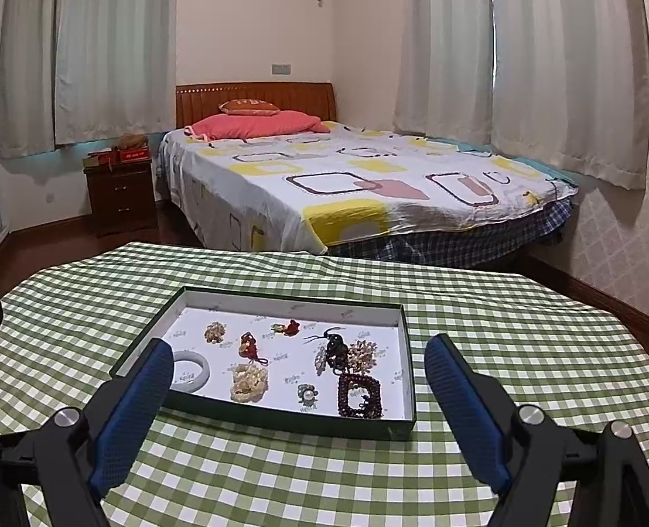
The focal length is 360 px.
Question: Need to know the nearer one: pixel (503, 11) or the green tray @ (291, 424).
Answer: The green tray @ (291, 424).

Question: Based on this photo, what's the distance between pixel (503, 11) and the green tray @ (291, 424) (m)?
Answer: Approx. 2.03 metres.

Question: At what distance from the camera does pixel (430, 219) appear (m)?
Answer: Approx. 0.93 metres.

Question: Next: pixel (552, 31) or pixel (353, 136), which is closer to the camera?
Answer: Pixel (552, 31).

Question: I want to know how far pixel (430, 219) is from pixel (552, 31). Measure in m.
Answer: Approx. 1.26 metres.

